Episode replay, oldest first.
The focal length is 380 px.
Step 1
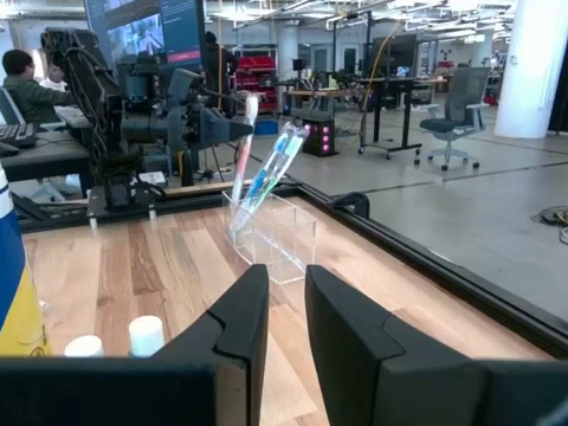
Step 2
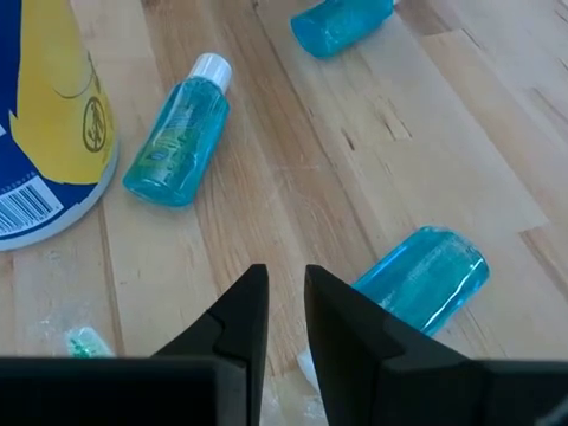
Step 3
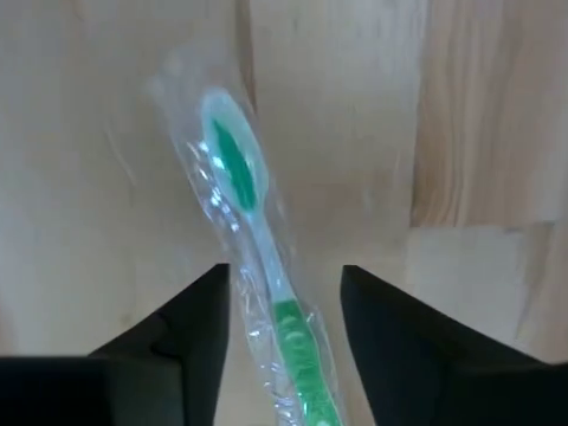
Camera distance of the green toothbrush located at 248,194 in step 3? About 0.11 metres
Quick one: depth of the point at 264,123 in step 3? About 0.11 metres
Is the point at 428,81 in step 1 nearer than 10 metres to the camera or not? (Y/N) Y
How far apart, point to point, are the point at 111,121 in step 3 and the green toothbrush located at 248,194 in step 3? About 0.04 metres
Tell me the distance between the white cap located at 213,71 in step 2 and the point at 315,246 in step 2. About 0.11 metres
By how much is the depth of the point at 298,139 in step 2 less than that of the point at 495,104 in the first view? 5.96 metres
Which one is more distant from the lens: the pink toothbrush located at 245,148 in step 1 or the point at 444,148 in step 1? The point at 444,148 in step 1
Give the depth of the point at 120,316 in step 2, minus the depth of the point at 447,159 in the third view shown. 0.05 metres
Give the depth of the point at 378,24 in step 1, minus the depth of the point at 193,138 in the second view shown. 5.08 metres
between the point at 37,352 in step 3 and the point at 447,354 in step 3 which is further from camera The point at 37,352 in step 3
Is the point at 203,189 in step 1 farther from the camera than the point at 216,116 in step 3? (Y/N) Y
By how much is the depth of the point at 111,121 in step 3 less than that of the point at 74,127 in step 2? 0.04 metres
